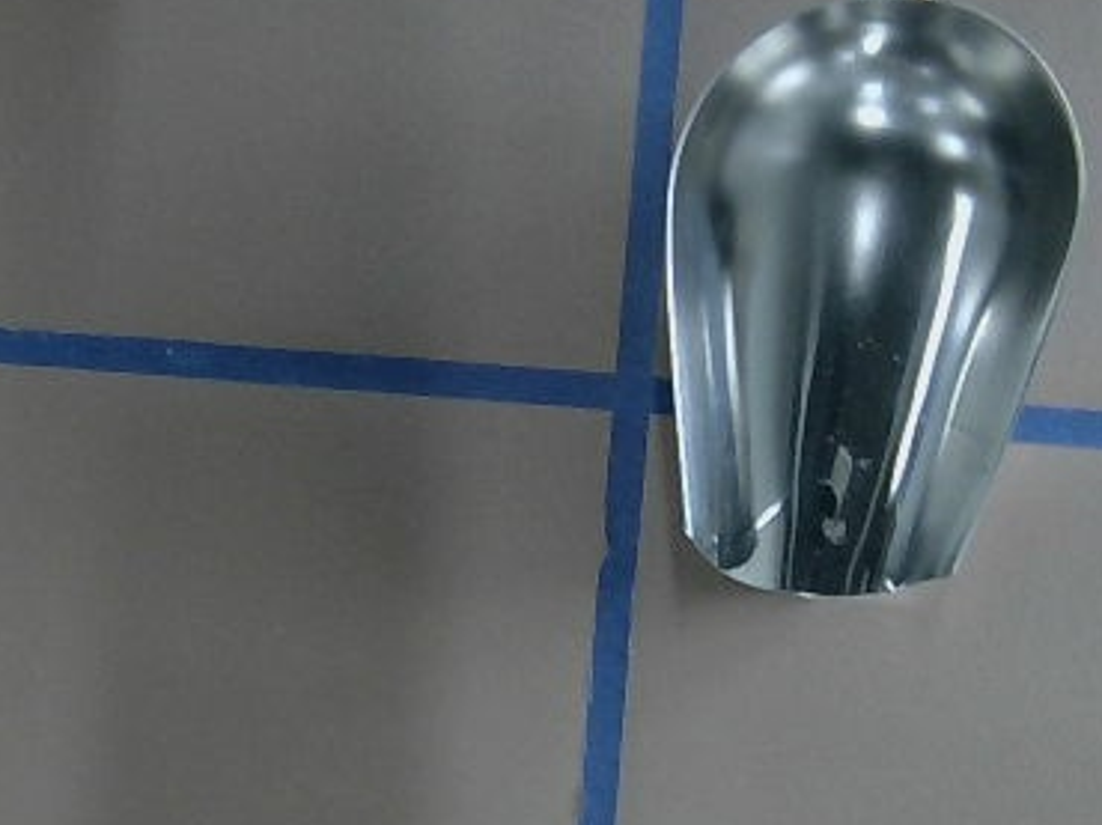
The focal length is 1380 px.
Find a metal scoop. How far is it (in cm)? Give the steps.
Pixel: (880, 159)
Opposite edges: (671, 180), (1079, 180)
Apparent span = 1079 - 671 = 408 px
Actual span ~ 9.6 cm
Distance from the camera = focal length * actual span / apparent span = 1380 * 9.6 / 408 = 32.5 cm
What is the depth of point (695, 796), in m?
0.37
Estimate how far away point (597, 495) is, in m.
0.37
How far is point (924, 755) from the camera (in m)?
0.37
